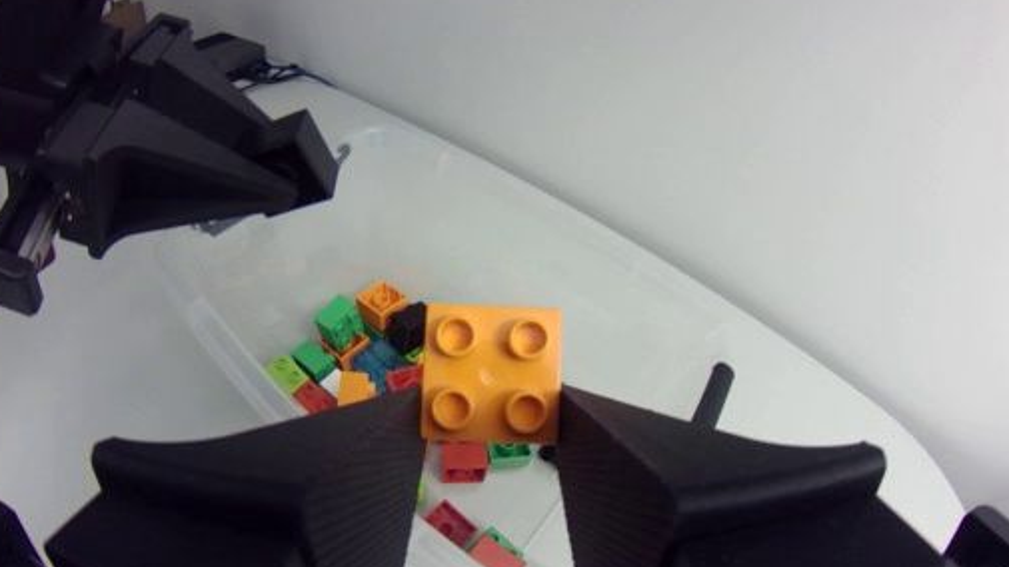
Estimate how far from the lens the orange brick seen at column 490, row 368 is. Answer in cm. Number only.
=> 9
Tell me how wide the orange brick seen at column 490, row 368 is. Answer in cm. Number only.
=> 3
